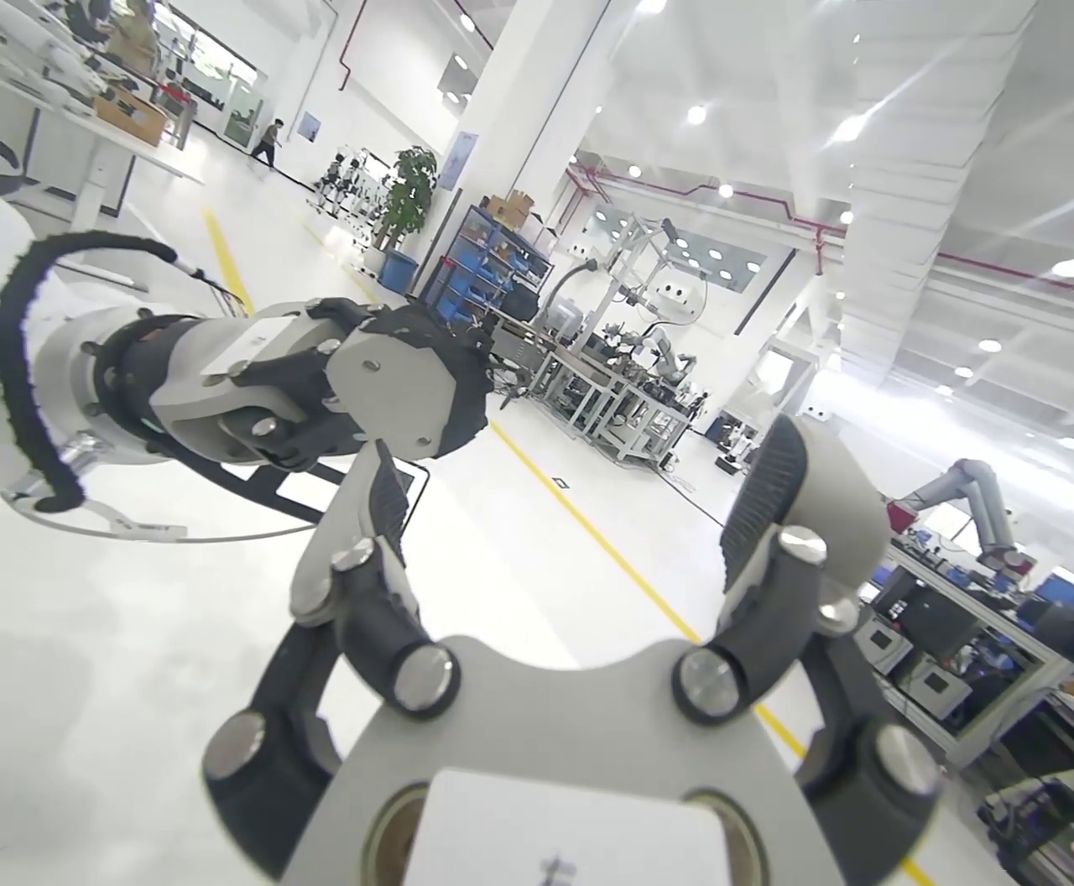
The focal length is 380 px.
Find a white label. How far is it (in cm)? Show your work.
Pixel: (487, 829)
Edges: (419, 827), (722, 827)
Size in the image = 722 - 419 = 303 px
Actual size ~ 3.3 cm
Depth = focal length * actual size / size in the image = 380 * 3.3 / 303 = 4.1 cm
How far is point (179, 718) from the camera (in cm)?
23.9
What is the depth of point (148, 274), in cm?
203.8
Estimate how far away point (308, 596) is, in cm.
7.0
